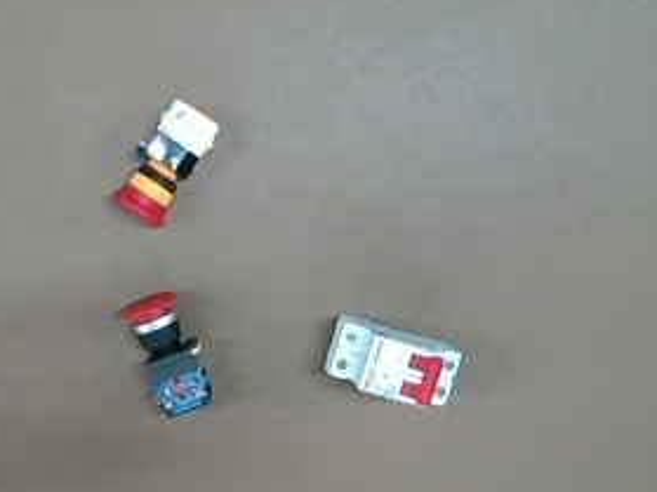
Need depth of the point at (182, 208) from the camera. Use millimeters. 606 millimeters.
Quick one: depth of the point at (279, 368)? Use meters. 0.620 meters.
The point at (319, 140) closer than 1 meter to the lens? Yes.
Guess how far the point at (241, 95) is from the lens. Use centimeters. 60.5 centimeters.
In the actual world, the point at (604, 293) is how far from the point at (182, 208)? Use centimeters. 28.5 centimeters.
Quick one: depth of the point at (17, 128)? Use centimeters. 59.0 centimeters.
